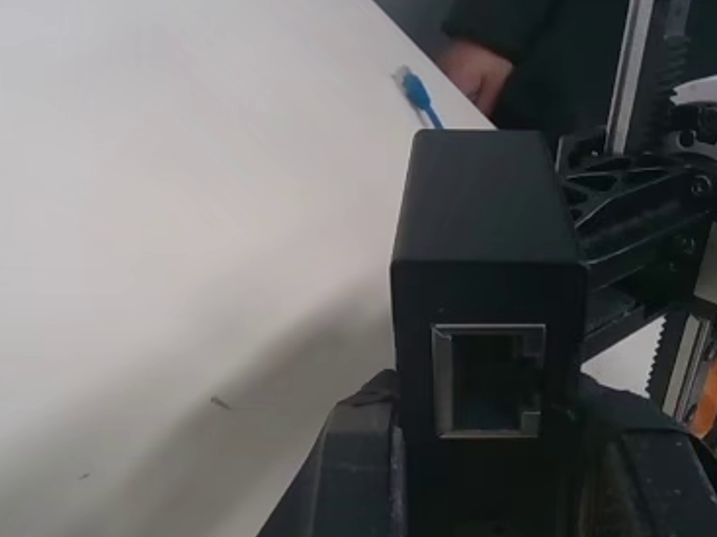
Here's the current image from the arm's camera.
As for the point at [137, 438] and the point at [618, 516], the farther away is the point at [137, 438].
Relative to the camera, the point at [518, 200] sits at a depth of 94mm.
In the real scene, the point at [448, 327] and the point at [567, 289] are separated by 13mm, point to point.
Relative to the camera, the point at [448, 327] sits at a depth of 81mm.
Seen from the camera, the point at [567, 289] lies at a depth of 78mm.
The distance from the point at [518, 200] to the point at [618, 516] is 41mm.
